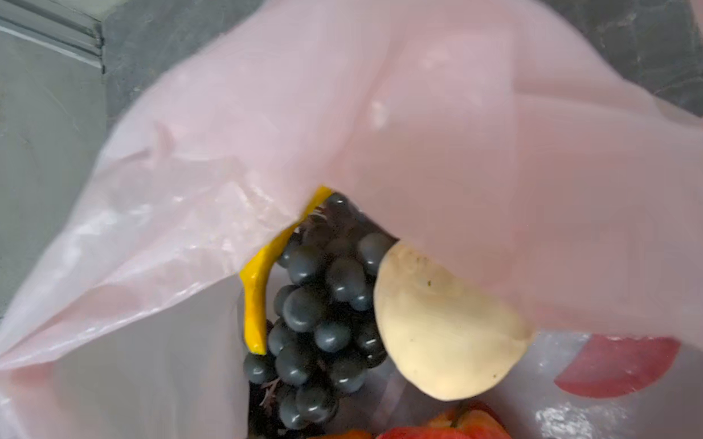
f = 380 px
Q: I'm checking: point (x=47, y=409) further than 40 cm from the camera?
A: no
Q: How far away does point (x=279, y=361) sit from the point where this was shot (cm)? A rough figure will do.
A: about 18 cm
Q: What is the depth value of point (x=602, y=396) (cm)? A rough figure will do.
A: about 15 cm
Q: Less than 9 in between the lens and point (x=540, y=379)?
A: yes
